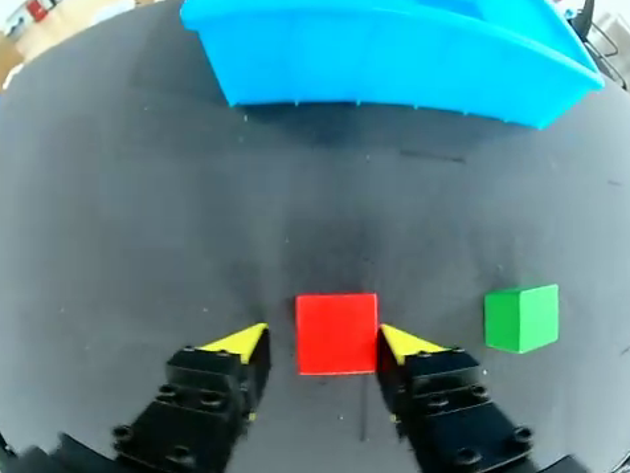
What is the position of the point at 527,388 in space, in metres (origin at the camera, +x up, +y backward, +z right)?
(-0.097, -0.116, 0.129)

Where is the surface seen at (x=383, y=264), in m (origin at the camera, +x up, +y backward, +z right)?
(-0.013, -0.128, 0.032)

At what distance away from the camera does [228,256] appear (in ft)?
0.42

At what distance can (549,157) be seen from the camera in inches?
5.65

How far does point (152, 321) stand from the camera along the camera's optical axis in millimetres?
121

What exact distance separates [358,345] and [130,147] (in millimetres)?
163

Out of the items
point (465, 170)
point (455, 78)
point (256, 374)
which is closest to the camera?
point (256, 374)

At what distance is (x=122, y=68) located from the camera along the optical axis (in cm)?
15.2

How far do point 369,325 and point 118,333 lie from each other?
0.425ft

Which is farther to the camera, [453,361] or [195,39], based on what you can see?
[195,39]

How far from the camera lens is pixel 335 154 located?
0.453ft

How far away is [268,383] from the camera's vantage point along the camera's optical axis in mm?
118

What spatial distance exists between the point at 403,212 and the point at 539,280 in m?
0.10

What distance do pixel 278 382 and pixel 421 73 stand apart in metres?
0.16

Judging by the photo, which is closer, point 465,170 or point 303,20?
point 303,20

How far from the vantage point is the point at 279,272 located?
12.8 cm

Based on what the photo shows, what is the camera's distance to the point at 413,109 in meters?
0.14

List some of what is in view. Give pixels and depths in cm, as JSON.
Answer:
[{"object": "green cube", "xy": [522, 318], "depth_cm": 9.6}, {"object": "red cube", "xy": [335, 333], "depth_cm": 9.7}, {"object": "blue box", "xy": [391, 57], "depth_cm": 10.5}]
